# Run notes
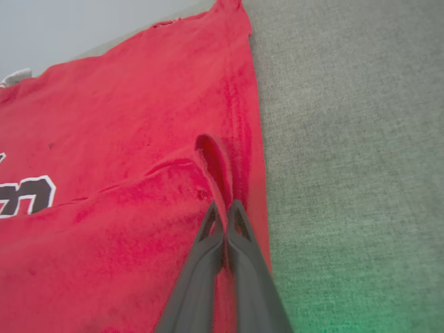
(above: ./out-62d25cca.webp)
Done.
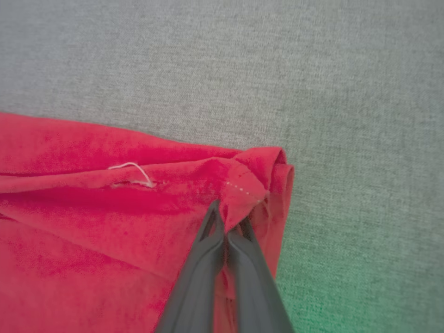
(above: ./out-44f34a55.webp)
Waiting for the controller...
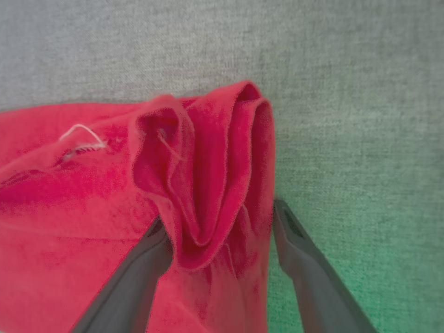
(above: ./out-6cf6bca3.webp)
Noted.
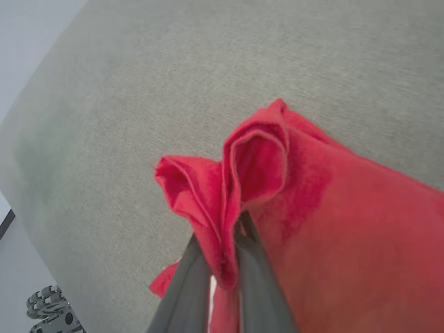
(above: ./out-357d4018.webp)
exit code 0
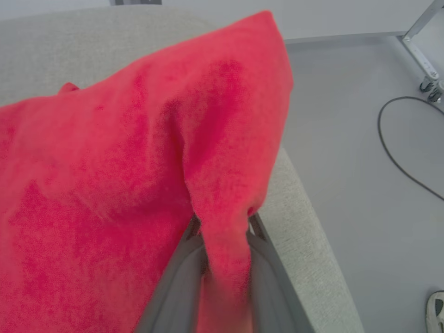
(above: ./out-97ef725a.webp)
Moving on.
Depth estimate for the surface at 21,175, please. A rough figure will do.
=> ~14 cm.
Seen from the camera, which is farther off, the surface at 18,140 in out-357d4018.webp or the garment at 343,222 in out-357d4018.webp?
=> The surface at 18,140 in out-357d4018.webp.
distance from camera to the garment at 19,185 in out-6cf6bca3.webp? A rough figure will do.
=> ~12 cm.
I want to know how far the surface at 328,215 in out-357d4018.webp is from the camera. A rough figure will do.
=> ~14 cm.
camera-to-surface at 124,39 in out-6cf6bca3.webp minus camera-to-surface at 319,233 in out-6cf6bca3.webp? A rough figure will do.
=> ~2 cm.
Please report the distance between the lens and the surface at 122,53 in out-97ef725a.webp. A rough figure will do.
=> ~24 cm.
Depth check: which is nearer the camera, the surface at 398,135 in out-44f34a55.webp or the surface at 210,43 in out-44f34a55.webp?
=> The surface at 398,135 in out-44f34a55.webp.
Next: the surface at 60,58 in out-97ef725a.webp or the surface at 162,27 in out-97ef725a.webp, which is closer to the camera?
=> The surface at 60,58 in out-97ef725a.webp.
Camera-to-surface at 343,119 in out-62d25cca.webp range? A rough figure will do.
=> ~12 cm.
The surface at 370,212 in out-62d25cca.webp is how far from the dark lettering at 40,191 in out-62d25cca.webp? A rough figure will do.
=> ~20 cm.
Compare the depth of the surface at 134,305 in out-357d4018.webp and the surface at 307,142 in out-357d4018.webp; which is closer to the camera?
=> The surface at 307,142 in out-357d4018.webp.
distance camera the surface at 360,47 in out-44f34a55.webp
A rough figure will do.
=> ~13 cm.
